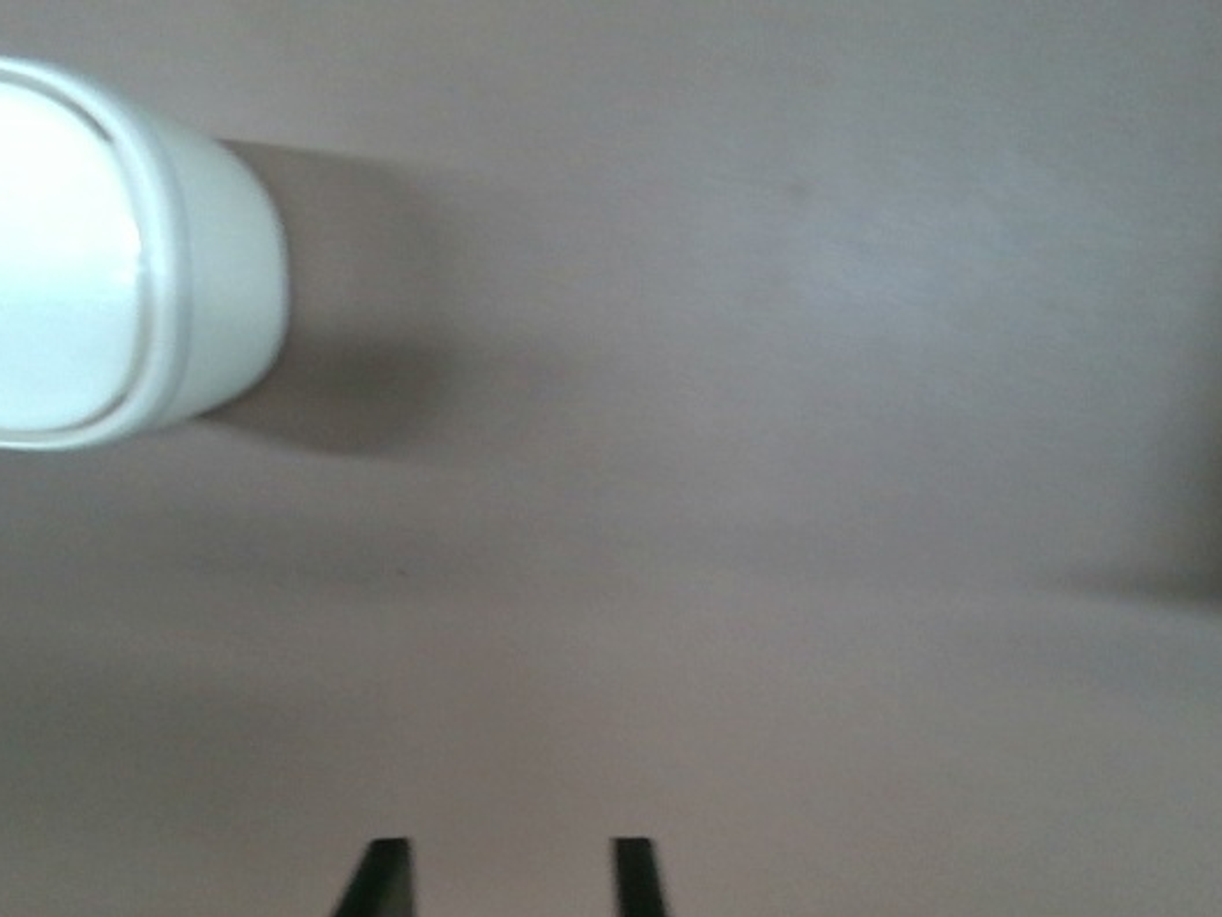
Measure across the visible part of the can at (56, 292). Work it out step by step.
Real size: about 12.9 cm
Edges: (56, 68), (56, 450)
Size in the image = 450 - 68 = 382 px
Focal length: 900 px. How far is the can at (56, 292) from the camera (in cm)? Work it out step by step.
Depth = focal length * real size / size in the image = 900 * 12.9 / 382 = 30.4 cm
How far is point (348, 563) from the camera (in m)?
0.470
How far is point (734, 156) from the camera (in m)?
0.402
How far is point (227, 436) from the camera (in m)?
0.454
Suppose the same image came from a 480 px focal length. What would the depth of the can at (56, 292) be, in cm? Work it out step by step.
Depth = focal length * real size / size in the image = 480 * 12.9 / 382 = 16.2 cm
